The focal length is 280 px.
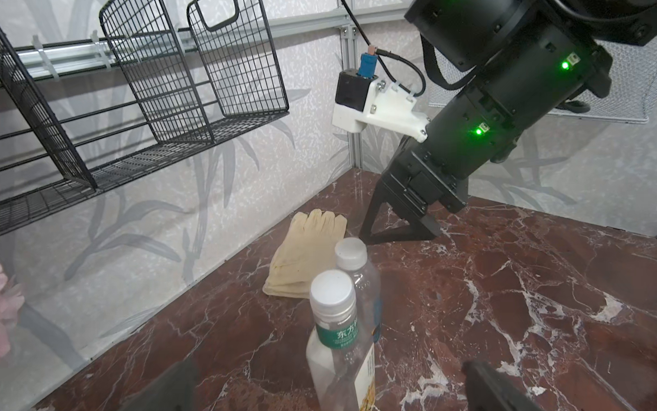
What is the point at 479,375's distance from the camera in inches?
3.12

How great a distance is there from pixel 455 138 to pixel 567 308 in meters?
0.38

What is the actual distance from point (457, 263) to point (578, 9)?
1.371 feet

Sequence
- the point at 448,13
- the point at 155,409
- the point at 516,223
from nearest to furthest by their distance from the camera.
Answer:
the point at 155,409, the point at 448,13, the point at 516,223

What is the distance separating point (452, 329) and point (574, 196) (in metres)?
0.46

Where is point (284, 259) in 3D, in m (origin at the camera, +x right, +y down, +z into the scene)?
(-0.091, 0.106, 0.566)

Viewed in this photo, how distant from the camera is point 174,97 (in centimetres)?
45.3

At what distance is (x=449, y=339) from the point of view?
0.40m

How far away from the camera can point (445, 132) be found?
23.2 cm

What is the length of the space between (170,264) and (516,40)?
60.3 centimetres

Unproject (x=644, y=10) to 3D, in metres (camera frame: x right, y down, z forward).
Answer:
(0.172, -0.098, 0.155)

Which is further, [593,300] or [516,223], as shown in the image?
[516,223]

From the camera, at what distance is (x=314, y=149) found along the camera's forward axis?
801mm

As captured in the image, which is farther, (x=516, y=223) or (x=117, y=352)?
(x=516, y=223)

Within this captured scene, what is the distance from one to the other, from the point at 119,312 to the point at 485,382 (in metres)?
0.60

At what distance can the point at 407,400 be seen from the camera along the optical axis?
34.0cm

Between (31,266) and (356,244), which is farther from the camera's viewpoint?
(31,266)

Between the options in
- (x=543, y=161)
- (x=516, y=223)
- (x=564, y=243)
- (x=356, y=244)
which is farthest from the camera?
(x=543, y=161)

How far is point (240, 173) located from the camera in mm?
628

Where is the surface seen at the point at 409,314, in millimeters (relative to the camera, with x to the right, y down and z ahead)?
(130, 166, 440)

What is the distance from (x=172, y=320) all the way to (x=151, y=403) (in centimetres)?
50.0

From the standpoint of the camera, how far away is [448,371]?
362 mm

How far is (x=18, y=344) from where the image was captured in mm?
393
